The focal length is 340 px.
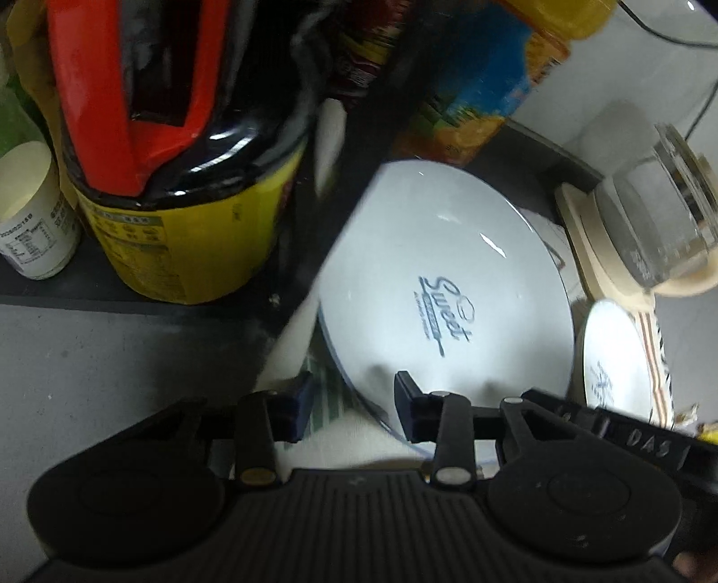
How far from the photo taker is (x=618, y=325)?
278mm

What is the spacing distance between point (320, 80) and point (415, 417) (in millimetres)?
111

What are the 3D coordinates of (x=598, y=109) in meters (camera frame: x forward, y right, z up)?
(0.261, 0.282, 0.222)

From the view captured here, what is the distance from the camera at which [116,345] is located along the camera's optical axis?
0.483 feet

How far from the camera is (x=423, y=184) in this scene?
215mm

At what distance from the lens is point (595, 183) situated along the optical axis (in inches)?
14.40

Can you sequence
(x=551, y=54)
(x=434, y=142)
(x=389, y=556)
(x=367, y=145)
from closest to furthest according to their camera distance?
(x=389, y=556)
(x=367, y=145)
(x=551, y=54)
(x=434, y=142)

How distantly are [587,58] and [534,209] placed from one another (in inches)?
7.15

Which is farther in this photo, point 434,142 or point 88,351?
point 434,142

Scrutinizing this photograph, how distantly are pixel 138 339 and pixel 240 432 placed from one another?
0.386 ft

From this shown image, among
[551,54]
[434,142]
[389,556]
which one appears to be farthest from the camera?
[434,142]

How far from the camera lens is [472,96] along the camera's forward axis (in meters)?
0.180

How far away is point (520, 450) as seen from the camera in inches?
2.58

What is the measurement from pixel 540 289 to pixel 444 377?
10.9cm

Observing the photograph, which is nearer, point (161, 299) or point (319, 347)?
point (161, 299)

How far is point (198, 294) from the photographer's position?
0.136 metres

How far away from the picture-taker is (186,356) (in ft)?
0.526

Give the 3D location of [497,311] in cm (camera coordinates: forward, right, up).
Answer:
(24.0, 10.8, -0.8)

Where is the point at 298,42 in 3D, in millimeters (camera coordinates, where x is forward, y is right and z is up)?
(67, -15, 68)

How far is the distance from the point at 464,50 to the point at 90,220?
8.61 inches

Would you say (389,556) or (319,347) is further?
(319,347)

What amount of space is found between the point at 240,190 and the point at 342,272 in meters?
0.103

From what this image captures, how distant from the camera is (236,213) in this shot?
9.9 cm
